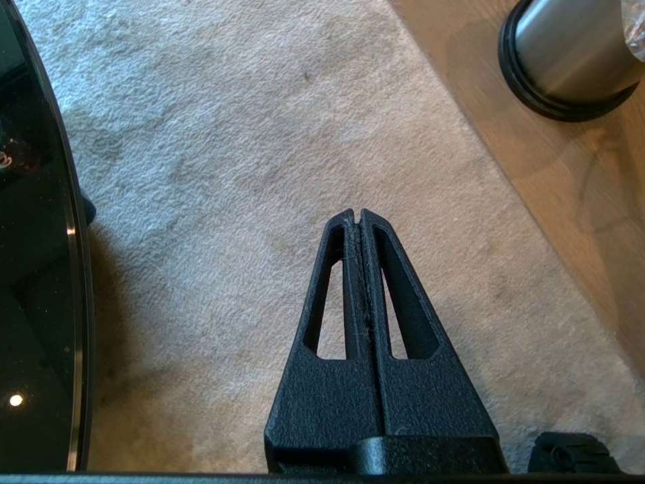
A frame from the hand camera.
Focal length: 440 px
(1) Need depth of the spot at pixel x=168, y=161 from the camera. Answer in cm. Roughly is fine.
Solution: approximately 69 cm
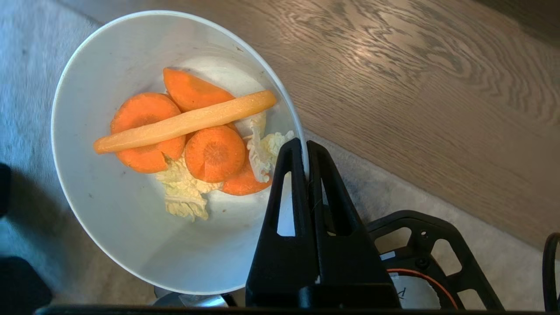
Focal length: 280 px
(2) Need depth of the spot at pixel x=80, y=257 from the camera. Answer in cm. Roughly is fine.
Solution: approximately 101 cm
